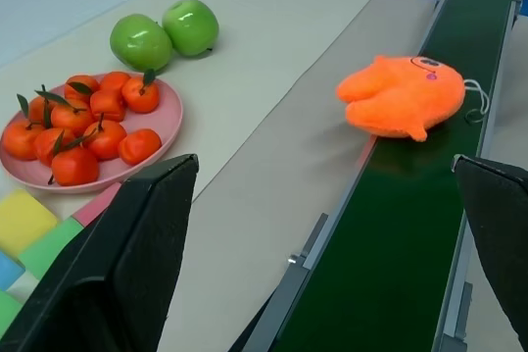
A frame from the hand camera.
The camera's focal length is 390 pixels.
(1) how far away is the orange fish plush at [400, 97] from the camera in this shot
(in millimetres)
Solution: The orange fish plush at [400, 97] sits about 308 millimetres away.
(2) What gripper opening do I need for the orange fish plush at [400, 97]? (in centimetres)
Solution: 10.2 centimetres wide.
